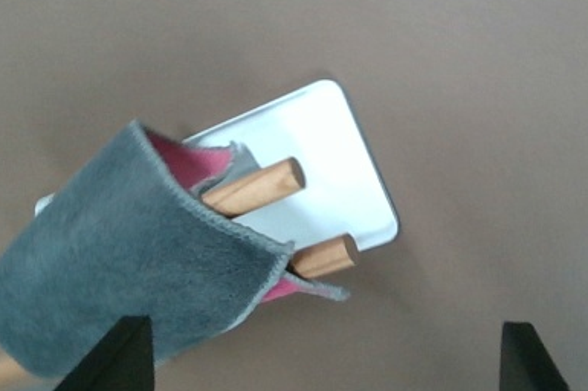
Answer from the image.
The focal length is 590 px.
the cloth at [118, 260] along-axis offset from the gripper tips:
3.7 in
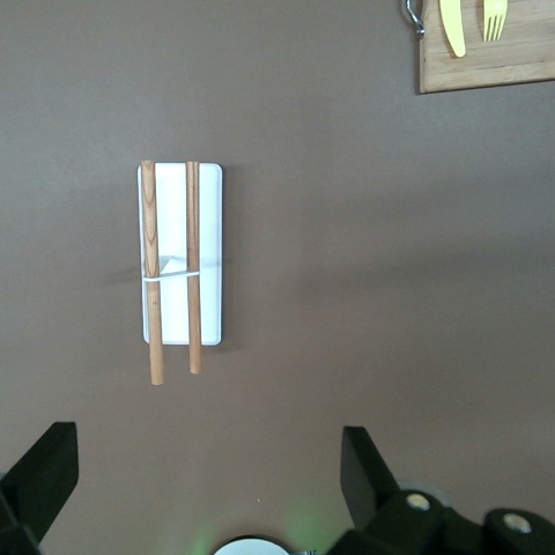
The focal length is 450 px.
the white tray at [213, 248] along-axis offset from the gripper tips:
16.8 in
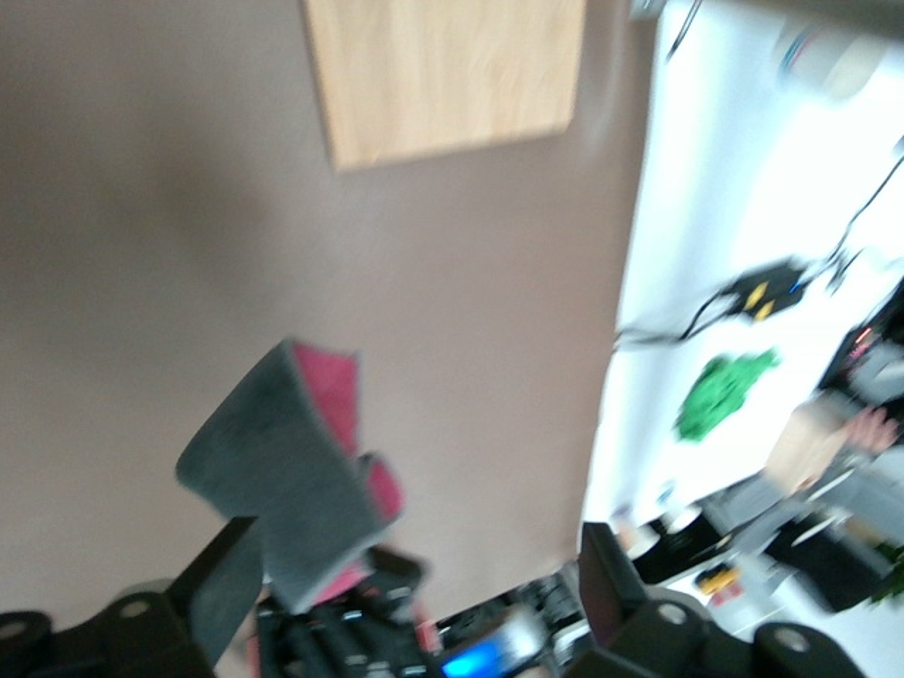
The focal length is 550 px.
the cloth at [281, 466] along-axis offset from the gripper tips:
4.0 in
